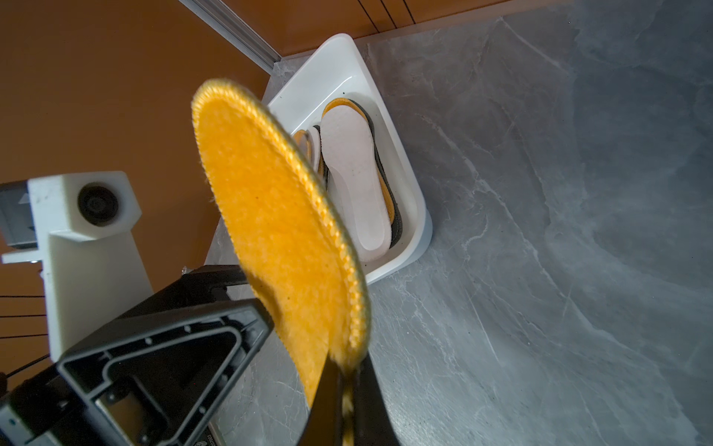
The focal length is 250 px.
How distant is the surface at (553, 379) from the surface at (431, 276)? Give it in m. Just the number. 0.128
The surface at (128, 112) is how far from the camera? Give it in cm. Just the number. 49.3
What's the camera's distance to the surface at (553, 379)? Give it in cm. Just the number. 21.2
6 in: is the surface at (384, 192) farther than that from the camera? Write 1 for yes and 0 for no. 1
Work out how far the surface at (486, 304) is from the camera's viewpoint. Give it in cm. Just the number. 25.2
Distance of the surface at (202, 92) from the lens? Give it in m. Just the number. 0.096
